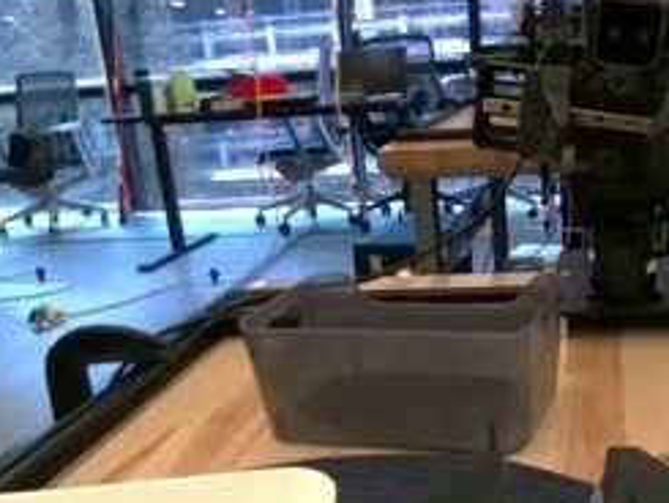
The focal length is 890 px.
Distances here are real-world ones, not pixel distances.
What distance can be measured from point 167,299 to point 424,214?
1.803 m

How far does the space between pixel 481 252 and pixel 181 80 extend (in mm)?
2122

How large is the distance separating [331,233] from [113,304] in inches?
43.75

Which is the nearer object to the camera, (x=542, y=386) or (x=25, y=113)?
(x=542, y=386)

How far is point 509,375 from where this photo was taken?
0.519 metres

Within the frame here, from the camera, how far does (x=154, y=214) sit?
496.1 centimetres

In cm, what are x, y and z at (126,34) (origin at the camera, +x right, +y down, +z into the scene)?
(-102.0, -108.2, 482.5)

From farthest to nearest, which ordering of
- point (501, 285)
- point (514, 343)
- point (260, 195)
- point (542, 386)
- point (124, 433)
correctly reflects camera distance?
1. point (260, 195)
2. point (501, 285)
3. point (124, 433)
4. point (542, 386)
5. point (514, 343)

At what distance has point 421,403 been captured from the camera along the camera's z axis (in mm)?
544

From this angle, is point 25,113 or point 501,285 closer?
point 501,285

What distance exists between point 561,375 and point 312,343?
0.663ft

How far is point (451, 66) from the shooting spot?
4.152m

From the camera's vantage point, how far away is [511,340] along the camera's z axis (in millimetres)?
512

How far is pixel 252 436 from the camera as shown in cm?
60.9

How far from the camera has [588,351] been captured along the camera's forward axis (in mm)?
690

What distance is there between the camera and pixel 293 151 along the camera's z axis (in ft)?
14.949

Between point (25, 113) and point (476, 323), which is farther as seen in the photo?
point (25, 113)

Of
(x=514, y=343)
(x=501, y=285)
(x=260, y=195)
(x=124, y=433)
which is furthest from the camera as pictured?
(x=260, y=195)

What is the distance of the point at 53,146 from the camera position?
15.979 feet

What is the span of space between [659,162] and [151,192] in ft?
14.885

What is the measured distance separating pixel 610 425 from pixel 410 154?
1573mm

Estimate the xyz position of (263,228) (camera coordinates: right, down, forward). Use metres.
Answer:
(-0.342, -0.107, 4.657)

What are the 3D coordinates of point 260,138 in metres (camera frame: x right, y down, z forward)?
(-0.349, -0.558, 4.648)
